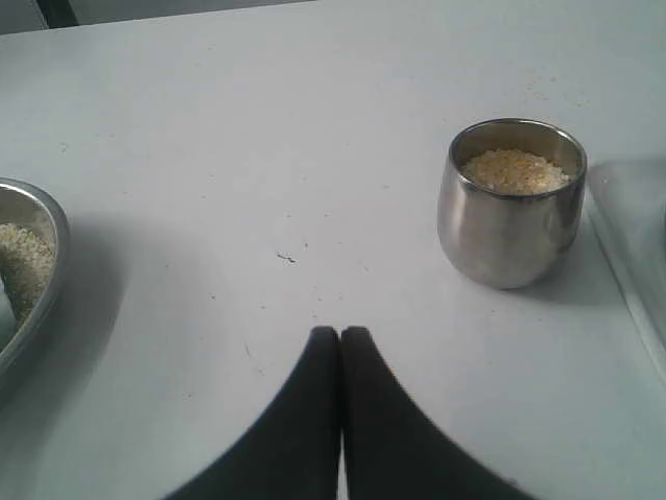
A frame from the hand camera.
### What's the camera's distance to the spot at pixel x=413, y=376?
Looks like 25.4 cm.

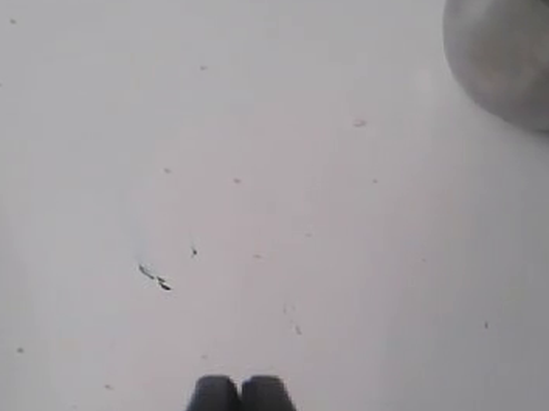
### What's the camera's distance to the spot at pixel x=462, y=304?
Looks like 26.4 cm.

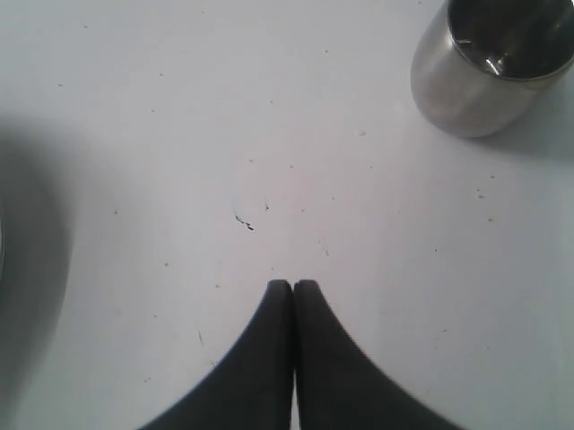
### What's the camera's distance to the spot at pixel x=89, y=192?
Looks like 27.5 cm.

